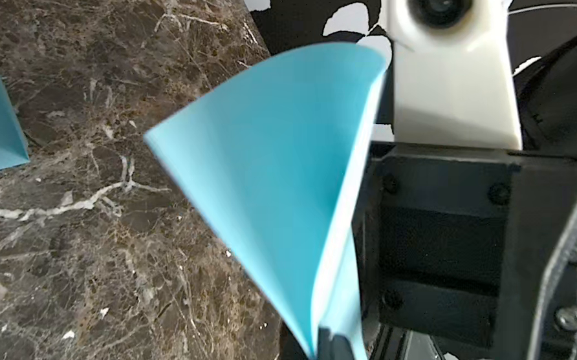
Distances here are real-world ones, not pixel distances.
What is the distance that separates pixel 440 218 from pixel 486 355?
4.9 cm

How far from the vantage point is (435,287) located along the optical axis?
15.2cm

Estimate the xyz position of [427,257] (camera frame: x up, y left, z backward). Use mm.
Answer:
(-24, -49, -154)

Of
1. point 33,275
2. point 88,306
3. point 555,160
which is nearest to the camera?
point 555,160

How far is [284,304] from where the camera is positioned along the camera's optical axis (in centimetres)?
9.0

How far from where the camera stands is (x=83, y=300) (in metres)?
0.339

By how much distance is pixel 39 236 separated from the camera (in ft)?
1.079

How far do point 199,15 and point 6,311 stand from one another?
1.406 ft

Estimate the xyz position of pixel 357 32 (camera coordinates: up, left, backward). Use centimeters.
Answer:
(25.3, -12.6, -75.6)

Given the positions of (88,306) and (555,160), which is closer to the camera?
(555,160)

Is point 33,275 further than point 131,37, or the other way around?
point 131,37

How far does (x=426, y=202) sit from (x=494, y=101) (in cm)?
3.9

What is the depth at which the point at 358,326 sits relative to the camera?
0.112 meters

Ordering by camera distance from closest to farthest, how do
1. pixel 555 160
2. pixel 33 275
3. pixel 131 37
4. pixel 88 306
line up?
pixel 555 160 → pixel 33 275 → pixel 88 306 → pixel 131 37

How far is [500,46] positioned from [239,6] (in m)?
0.651

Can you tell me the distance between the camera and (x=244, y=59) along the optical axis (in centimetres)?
66.3

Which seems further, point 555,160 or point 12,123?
point 12,123

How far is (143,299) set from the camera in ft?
1.242

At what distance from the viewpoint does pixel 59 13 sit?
1.334 ft

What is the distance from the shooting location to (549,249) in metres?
0.119

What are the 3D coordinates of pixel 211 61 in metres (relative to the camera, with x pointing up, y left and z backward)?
(0.154, 0.104, -0.586)
